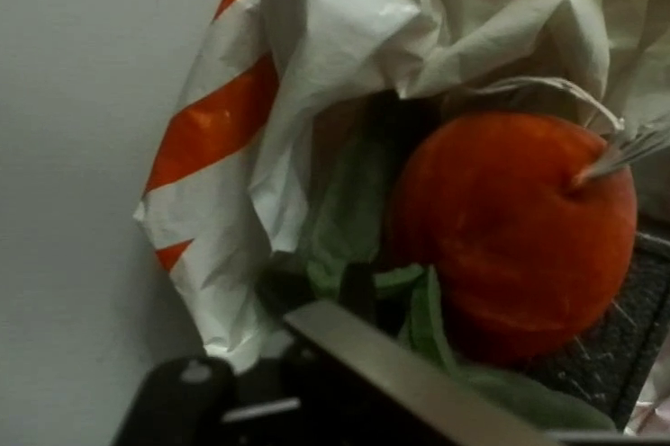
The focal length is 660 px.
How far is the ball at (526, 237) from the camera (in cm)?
19.5
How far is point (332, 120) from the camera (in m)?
0.22
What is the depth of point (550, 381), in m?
0.26
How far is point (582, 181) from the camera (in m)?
0.18
